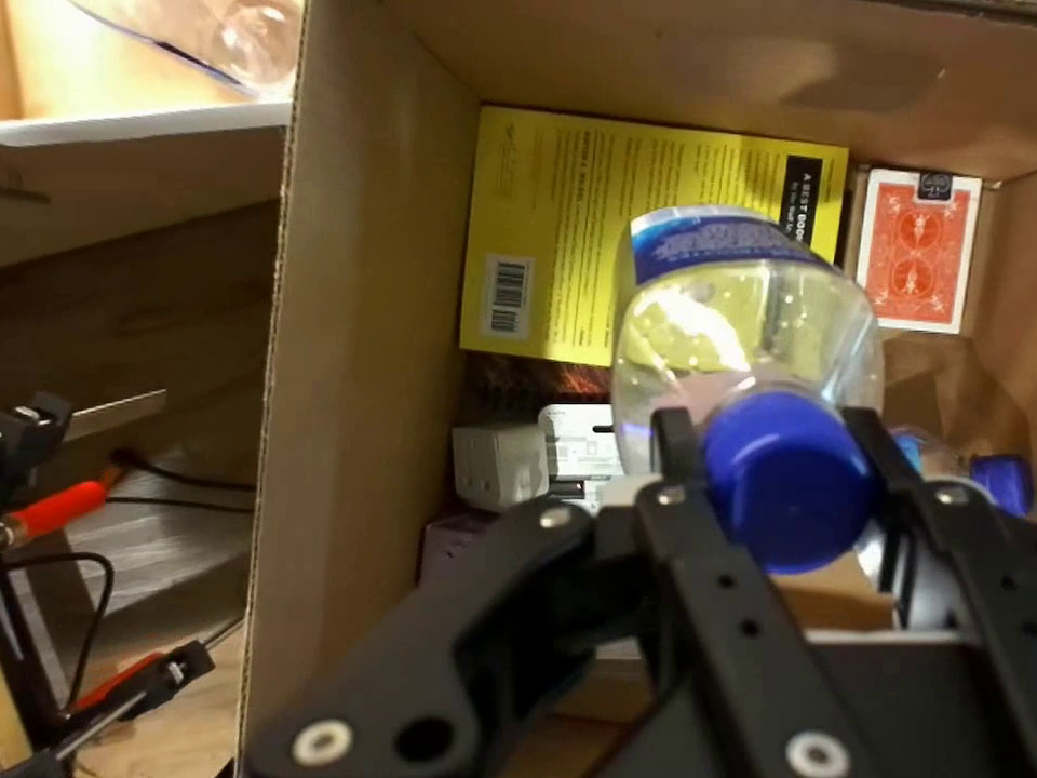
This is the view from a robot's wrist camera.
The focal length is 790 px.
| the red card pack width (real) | 0.067 m |
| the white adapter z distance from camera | 0.453 m |
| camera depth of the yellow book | 0.453 m |
